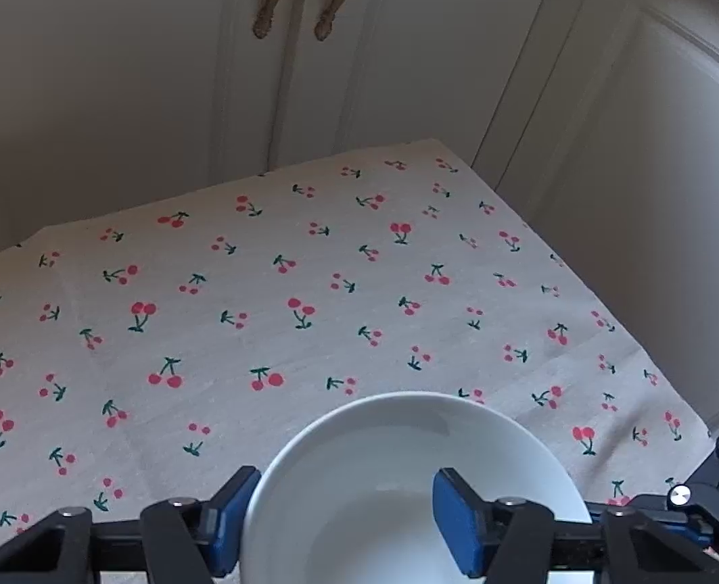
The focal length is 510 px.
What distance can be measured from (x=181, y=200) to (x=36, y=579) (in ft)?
0.789

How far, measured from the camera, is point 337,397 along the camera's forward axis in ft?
0.689

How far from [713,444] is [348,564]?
23.5cm

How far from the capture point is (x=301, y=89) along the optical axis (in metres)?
0.511

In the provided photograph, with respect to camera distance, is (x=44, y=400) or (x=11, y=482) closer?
(x=11, y=482)

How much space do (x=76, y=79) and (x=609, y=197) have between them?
2.129ft

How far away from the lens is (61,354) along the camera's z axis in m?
0.192

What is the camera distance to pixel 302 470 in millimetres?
133

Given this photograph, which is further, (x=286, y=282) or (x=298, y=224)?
(x=298, y=224)

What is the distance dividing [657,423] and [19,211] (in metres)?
0.541

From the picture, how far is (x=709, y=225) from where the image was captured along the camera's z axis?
0.518 meters

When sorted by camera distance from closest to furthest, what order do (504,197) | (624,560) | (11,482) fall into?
1. (624,560)
2. (11,482)
3. (504,197)

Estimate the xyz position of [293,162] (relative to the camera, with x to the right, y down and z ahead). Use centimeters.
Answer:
(-7.8, -15.6, 58.7)

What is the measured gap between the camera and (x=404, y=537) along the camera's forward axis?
0.479 feet

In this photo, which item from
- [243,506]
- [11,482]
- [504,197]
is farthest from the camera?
[504,197]

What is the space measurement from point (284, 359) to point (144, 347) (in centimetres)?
6.3

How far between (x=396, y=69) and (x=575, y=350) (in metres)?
0.437

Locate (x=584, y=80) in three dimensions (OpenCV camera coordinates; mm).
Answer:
(306, -300, 602)

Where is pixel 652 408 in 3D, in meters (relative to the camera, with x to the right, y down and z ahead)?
(0.166, 0.061, 0.244)

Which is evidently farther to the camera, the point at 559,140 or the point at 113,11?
the point at 559,140

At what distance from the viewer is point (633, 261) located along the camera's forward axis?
630mm

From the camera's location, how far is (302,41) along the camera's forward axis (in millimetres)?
466

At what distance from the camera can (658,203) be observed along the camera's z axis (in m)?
0.572
